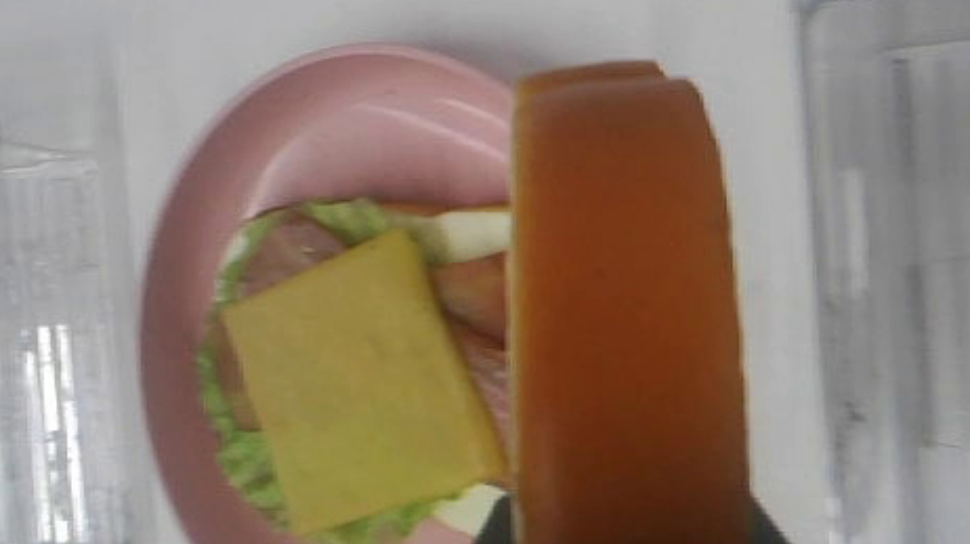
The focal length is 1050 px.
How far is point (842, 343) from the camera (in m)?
0.298
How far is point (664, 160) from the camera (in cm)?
8.8
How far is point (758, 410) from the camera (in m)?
0.310
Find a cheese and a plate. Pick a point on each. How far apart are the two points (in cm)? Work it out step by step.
Cheese: at (366, 402), depth ≈ 33.0 cm
Plate: at (353, 120), depth ≈ 35.4 cm
Difference across the image ≈ 9.3 cm
Depth difference = 35.4 - 33.0 = 2.4 cm
Distance = sqrt(difference across the image^2 + depth difference^2) = sqrt(9.3^2 + 2.4^2) = 9.6 cm
